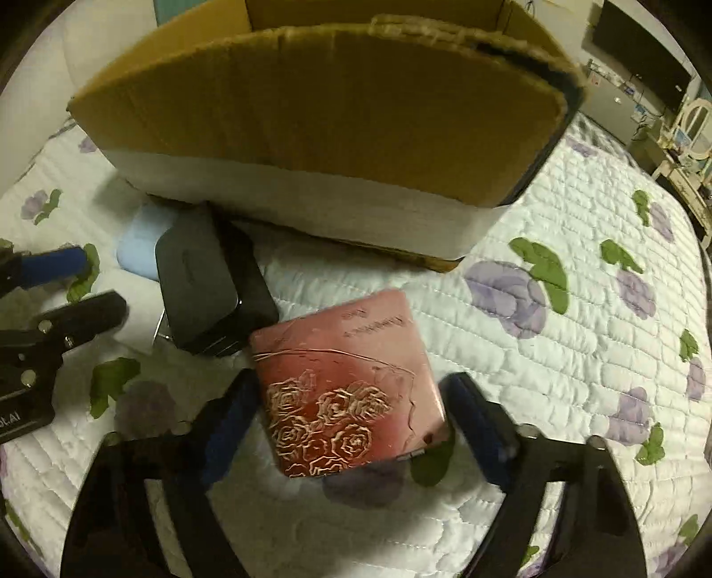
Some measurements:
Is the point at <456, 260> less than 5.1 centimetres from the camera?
No
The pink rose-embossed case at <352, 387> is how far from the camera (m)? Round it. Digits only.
0.10
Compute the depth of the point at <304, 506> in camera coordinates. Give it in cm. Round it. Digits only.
8
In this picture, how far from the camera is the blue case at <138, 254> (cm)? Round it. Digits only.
12
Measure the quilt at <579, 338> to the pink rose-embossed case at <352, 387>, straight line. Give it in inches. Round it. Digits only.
5
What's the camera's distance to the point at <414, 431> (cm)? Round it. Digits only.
9
